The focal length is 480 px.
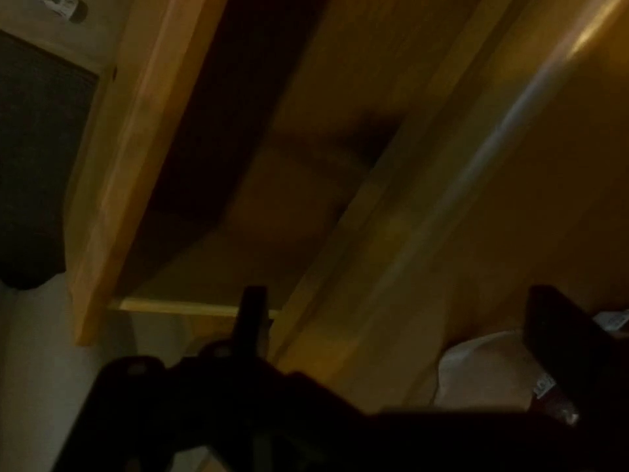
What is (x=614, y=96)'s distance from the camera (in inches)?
7.65

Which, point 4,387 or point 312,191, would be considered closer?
point 312,191

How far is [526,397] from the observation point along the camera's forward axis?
342mm

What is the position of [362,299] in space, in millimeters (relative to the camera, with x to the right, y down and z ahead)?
(23, 30, 228)

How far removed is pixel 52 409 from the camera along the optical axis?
84.7 cm

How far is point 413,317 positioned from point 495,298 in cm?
5.2

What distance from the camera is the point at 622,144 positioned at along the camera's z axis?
0.216m

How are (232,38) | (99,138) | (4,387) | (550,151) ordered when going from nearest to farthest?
(550,151) < (99,138) < (232,38) < (4,387)

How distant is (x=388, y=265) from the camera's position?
22.1 cm

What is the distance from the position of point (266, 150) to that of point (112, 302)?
20.2 cm

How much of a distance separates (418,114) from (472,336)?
13.1 cm

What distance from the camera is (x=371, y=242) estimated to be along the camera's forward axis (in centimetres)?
23.2

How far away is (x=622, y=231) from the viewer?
0.270m

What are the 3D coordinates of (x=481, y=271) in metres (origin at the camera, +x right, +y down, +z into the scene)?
(0.081, 0.017, 0.236)

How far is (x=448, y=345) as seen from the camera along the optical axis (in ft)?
0.885

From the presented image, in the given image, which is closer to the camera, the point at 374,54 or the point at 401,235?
the point at 401,235

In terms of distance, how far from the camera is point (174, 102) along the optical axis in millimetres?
247

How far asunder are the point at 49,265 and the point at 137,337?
0.270 meters

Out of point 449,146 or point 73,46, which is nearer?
point 449,146

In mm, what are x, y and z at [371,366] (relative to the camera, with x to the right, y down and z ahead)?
(30, 68, 251)

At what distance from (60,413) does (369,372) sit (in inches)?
31.33

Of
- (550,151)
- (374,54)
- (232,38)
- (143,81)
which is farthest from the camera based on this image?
(374,54)

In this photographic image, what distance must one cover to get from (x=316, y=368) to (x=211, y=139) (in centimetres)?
25.2
